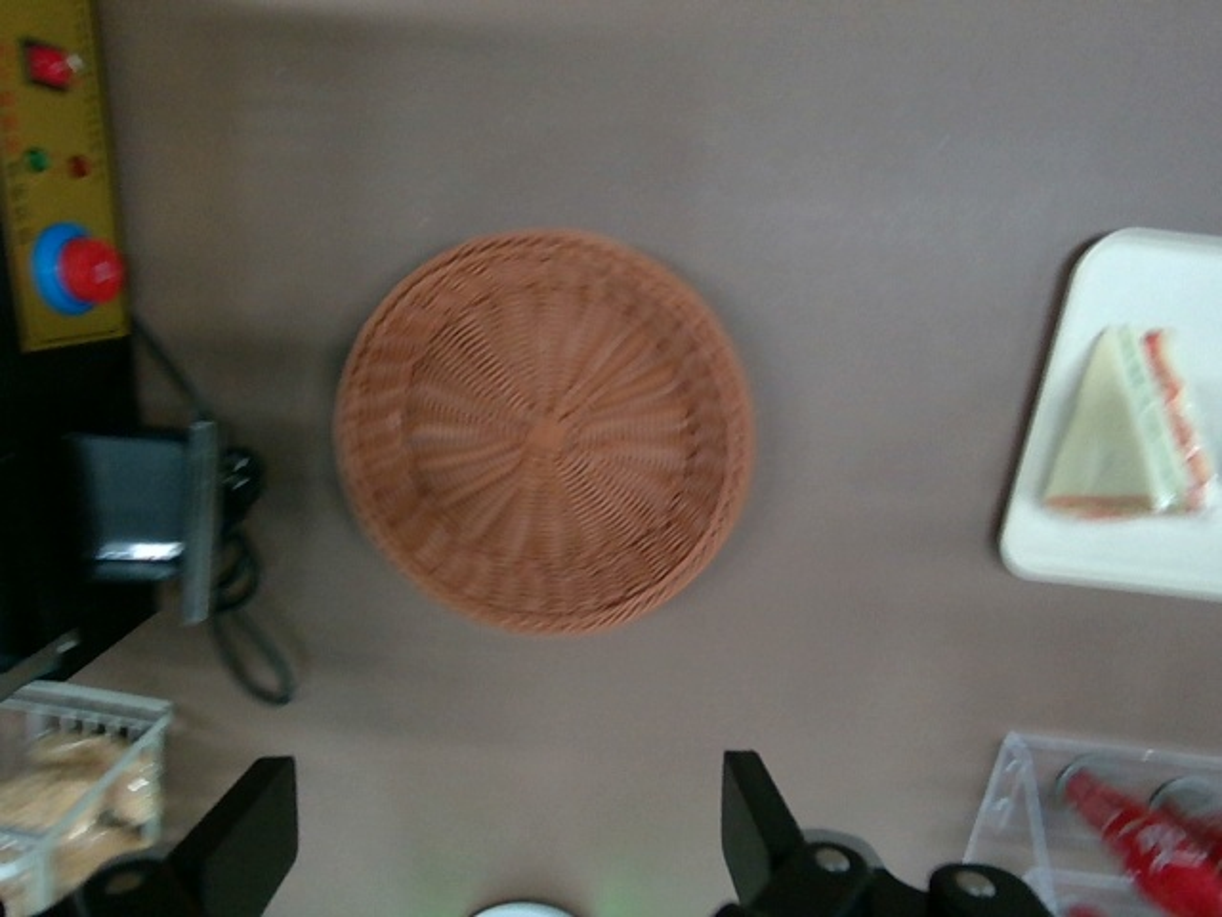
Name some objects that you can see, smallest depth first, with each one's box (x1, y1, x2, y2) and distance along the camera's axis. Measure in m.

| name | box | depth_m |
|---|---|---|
| yellow control box | [0, 0, 128, 352] | 0.471 |
| wrapped sandwich | [1044, 325, 1216, 520] | 0.509 |
| white tray | [1001, 229, 1222, 600] | 0.532 |
| round wicker basket | [336, 231, 754, 634] | 0.564 |
| red bottle | [1060, 768, 1222, 917] | 0.573 |
| clear plastic bin | [0, 682, 172, 917] | 0.615 |
| packaged bread | [29, 734, 162, 827] | 0.625 |
| clear plastic bin | [964, 734, 1222, 917] | 0.670 |

